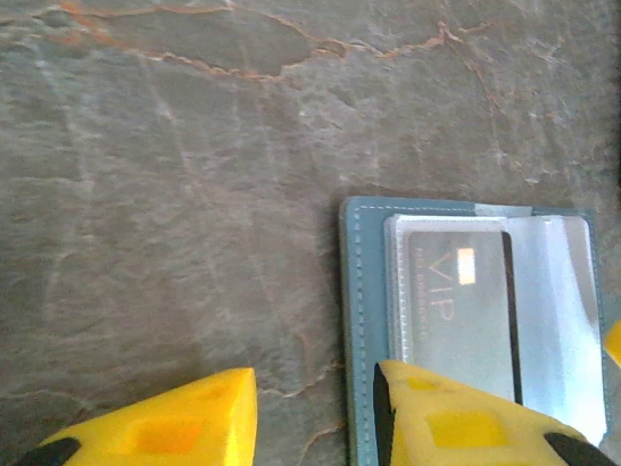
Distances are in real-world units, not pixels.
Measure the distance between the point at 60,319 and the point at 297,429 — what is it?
0.192 ft

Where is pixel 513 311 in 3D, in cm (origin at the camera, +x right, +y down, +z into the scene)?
(6.9, 2.7, 15.2)

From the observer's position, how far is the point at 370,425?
11.4cm

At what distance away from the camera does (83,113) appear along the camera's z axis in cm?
8.4

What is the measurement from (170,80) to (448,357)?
10.3 centimetres

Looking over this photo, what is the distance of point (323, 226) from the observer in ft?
0.385

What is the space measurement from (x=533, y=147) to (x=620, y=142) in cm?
11.4

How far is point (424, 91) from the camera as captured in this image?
14.9cm

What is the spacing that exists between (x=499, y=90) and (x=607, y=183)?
0.114 m

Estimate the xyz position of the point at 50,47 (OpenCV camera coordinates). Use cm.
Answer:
(-4.8, -3.4, 8.1)

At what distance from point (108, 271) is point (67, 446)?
0.031m

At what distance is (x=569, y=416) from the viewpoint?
0.558 ft

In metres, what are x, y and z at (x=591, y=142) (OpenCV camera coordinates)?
(0.152, -0.049, 0.237)

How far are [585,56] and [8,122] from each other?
0.907 ft

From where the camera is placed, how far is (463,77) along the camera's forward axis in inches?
6.49

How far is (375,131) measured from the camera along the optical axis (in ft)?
0.435

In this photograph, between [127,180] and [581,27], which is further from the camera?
[581,27]

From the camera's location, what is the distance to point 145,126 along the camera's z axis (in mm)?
91

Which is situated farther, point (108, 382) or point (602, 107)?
point (602, 107)

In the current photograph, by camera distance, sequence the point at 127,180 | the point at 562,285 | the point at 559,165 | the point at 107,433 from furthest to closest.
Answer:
the point at 559,165 → the point at 562,285 → the point at 127,180 → the point at 107,433

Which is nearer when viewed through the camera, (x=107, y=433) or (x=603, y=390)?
(x=107, y=433)

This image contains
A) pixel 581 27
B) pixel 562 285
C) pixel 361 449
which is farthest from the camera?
pixel 581 27

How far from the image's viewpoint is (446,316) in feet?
0.426
